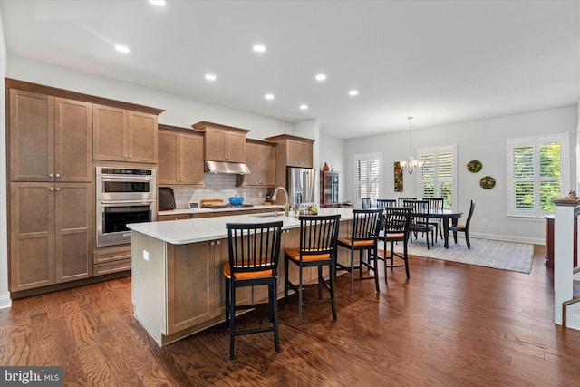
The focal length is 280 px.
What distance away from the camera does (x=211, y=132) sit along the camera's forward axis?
529cm

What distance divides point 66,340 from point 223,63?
3.59 meters

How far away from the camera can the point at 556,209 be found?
108 inches

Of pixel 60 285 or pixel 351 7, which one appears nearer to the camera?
pixel 351 7

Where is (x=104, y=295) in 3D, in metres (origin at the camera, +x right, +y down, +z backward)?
(-2.25, 1.24, -3.40)

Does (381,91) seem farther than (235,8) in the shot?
Yes

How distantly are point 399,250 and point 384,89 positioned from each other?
3.15 metres

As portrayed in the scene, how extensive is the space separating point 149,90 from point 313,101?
3.04 m

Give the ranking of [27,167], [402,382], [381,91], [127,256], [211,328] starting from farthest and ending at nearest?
[381,91]
[127,256]
[27,167]
[211,328]
[402,382]

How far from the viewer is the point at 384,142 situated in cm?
869

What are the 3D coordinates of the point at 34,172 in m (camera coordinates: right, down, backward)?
(-3.08, -0.25, -3.37)

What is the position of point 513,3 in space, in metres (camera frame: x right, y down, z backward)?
(2.10, -1.78, -2.62)

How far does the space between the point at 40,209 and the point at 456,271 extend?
5.75 metres

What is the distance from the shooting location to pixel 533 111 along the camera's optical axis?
6.30 m

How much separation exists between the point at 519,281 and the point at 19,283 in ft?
20.7

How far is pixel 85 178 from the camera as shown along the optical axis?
371cm

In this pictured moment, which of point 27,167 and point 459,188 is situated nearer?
point 27,167

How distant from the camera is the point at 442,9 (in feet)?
8.91

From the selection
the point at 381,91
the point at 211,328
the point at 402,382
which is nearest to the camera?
the point at 402,382

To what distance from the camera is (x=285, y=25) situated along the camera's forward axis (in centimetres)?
302

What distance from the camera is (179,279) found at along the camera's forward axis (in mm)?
2279

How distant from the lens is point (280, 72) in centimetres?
426

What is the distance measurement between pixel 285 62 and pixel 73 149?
3.04 m
